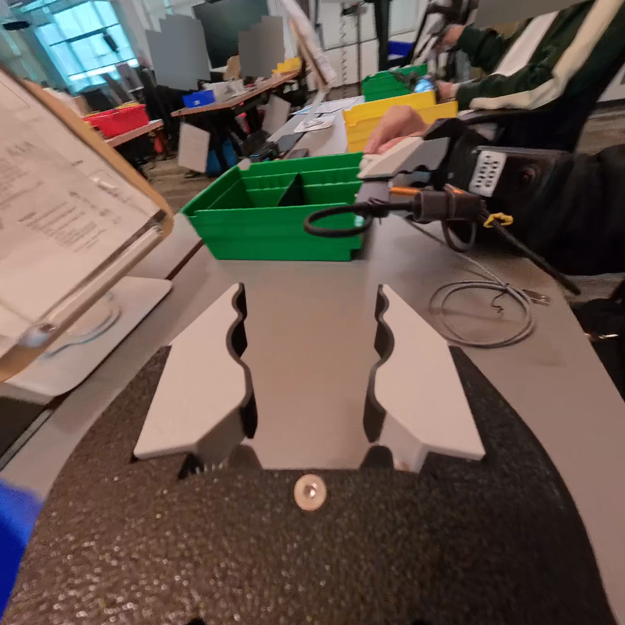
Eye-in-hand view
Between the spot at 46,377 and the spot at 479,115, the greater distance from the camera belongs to the spot at 479,115.
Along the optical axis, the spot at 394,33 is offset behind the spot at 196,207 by 4271 mm.
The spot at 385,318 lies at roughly 105 mm from the camera.
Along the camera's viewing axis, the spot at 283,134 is 1177 mm out.
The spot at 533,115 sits 773 mm from the camera.
